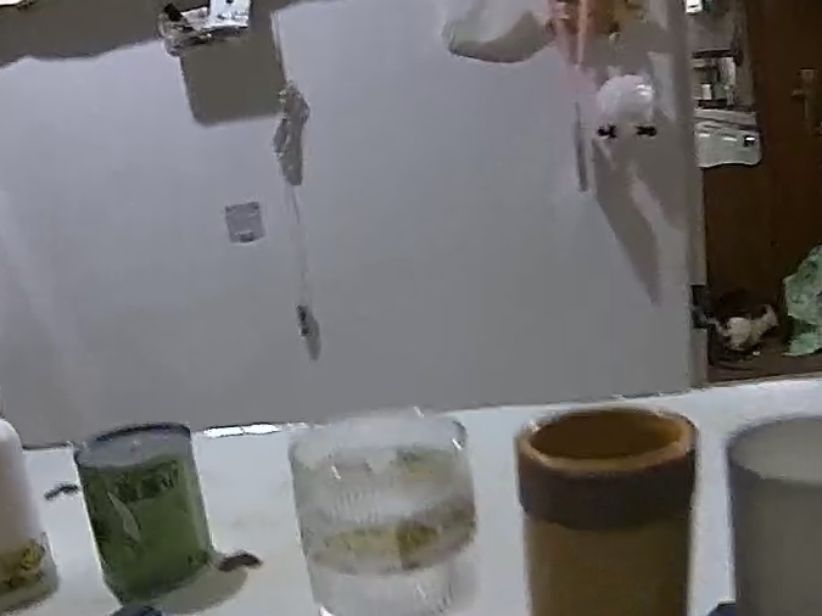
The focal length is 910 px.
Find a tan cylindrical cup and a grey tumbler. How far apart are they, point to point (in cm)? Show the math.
Tan cylindrical cup: at (603, 476), depth ≈ 30.9 cm
Grey tumbler: at (812, 487), depth ≈ 29.4 cm
Offset across the image ≈ 7.2 cm
Depth offset = 30.9 − 29.4 = 1.5 cm
Straight-line distance = √(offset across the image² + depth offset²) = √(7.2² + 1.5²) = 7.4 cm
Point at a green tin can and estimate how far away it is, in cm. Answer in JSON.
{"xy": [135, 476], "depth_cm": 46.9}
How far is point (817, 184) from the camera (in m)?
3.17
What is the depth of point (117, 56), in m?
1.20
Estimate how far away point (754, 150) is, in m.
3.18
